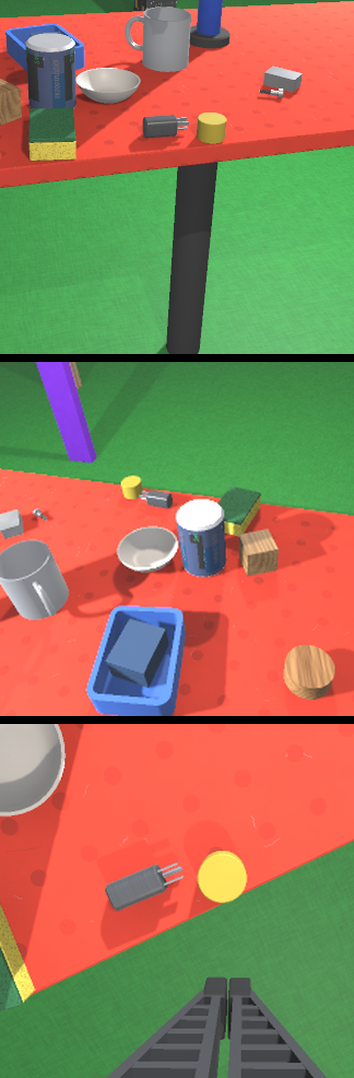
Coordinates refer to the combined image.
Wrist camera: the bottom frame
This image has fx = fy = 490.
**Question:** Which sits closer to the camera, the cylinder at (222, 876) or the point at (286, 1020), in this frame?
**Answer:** The cylinder at (222, 876)

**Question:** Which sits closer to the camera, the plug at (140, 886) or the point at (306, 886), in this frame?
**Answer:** The plug at (140, 886)

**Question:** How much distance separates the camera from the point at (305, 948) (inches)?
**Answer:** About 52.1in

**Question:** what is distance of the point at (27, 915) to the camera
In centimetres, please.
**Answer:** About 47.8cm

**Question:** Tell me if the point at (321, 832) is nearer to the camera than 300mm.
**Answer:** Nope

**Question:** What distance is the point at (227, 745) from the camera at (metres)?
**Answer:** About 0.429m

